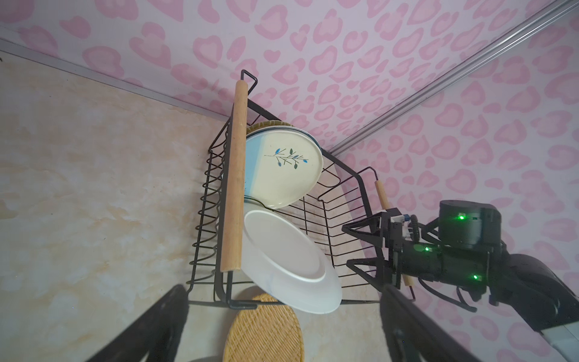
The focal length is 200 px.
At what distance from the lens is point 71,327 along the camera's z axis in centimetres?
23.2

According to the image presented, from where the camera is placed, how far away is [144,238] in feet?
1.024

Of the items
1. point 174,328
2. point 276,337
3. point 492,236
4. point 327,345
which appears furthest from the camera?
point 327,345

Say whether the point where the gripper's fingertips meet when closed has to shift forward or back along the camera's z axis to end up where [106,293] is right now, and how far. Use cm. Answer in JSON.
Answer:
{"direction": "forward", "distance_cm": 16.8}

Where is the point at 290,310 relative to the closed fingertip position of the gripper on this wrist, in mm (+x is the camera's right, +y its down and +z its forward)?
(19, 198, 323)

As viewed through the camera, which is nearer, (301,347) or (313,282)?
(313,282)

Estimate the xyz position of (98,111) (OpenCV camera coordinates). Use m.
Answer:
(-0.304, -0.109, 0.336)

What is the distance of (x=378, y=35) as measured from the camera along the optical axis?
0.470m

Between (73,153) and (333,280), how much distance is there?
449 mm

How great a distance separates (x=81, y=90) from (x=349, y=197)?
846 millimetres

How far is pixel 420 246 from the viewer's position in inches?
13.38

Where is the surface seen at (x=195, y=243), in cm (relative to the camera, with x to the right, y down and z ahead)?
(-14.9, 10.3, 35.3)

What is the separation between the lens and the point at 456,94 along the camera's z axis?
2.112 ft

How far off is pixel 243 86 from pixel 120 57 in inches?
10.20

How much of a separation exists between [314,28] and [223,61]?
0.199 metres

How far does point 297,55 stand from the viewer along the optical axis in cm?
46.1

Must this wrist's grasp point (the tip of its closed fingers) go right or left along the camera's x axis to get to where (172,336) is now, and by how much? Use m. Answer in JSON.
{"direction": "left", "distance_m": 0.043}

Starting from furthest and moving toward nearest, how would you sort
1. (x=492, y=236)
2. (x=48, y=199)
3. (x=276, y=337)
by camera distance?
(x=276, y=337)
(x=492, y=236)
(x=48, y=199)

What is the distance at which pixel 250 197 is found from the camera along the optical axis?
1.476ft

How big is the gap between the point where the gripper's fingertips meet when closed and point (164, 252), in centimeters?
29.9

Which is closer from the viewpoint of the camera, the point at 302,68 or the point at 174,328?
the point at 174,328

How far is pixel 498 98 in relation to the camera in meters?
0.579

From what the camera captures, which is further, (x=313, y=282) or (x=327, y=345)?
(x=327, y=345)

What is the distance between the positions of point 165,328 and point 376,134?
0.876m

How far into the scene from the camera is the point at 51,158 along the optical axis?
10.84 inches

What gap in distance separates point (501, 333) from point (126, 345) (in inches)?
34.38

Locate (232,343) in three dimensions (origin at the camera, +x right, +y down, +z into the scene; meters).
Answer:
(-0.077, 0.238, 0.318)
